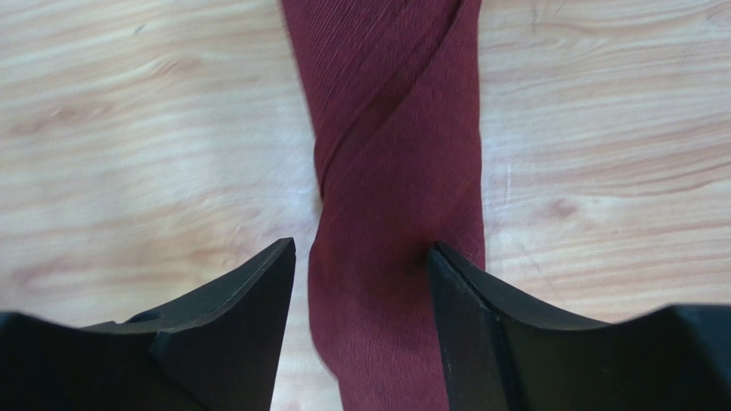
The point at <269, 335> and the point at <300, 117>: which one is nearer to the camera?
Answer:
The point at <269, 335>.
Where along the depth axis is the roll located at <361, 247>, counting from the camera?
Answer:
15.5 cm.
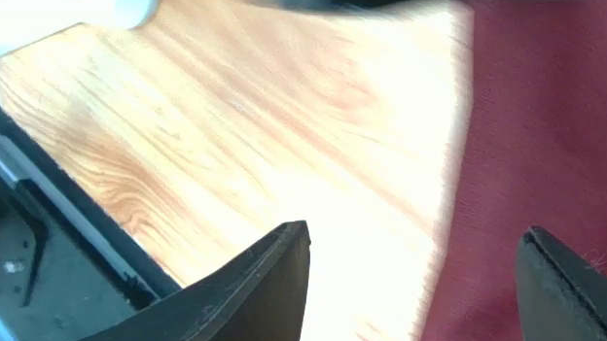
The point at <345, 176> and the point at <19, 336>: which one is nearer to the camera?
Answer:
The point at <345, 176>.
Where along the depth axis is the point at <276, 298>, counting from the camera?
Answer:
11.9 cm.
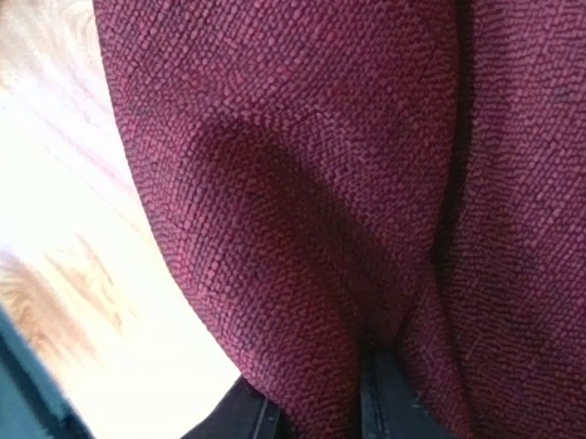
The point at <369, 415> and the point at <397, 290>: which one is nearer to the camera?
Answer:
The point at <369, 415>.
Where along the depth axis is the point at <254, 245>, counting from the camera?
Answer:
12.0 cm.
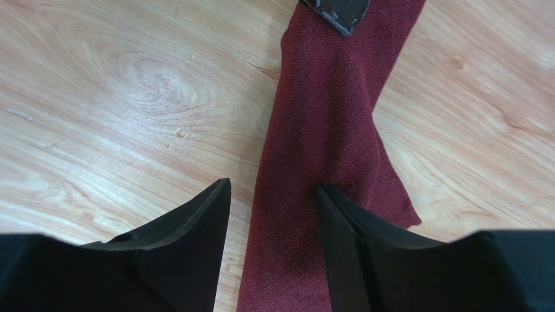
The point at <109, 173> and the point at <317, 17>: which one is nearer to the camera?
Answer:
The point at <317, 17>.
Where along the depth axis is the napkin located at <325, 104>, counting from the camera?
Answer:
14.9 cm.
